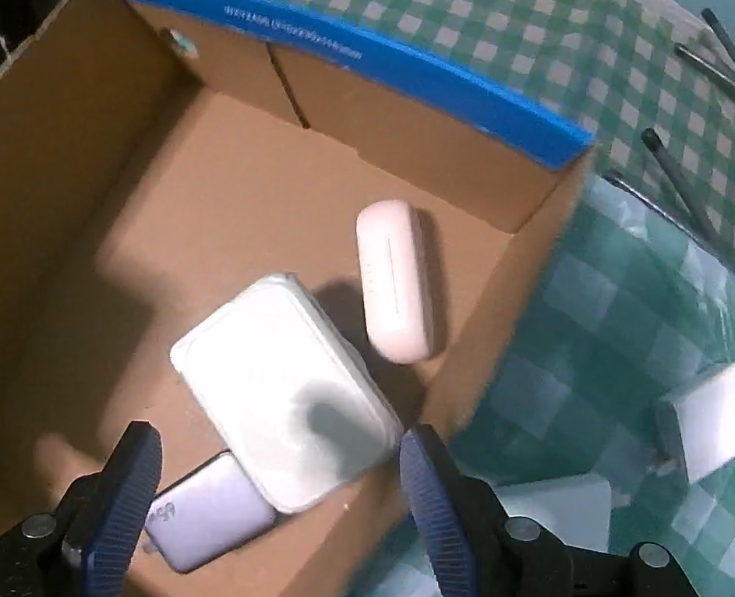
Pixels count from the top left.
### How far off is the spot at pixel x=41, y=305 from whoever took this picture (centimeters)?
24.6 cm.

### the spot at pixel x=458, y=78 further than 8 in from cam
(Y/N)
N

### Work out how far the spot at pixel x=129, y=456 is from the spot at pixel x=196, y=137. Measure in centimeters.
Approximately 21.9 cm.

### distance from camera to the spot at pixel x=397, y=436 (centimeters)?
17.7 cm.

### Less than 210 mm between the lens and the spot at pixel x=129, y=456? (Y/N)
Y

